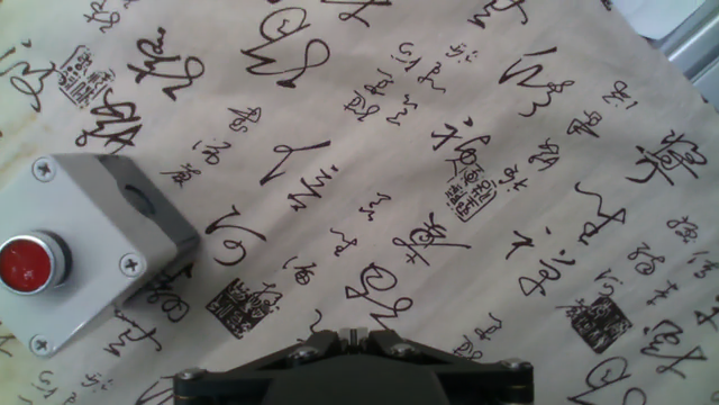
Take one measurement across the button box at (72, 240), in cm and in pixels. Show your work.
True size ≈ 7.1 cm
Edge pixels: (25, 176), (118, 301)
Size in pixels = sqrt((118 - 25)^2 + (301 - 176)^2) = 156 px
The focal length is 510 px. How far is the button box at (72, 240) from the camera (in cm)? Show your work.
Depth = focal length * true size / size in pixels = 510 * 7.1 / 156 = 23.2 cm
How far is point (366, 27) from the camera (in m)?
0.304
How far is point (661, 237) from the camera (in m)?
0.323
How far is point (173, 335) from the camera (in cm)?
32.5
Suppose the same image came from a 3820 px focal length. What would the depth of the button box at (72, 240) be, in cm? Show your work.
Depth = focal length * true size / size in pixels = 3820 * 7.1 / 156 = 173.9 cm
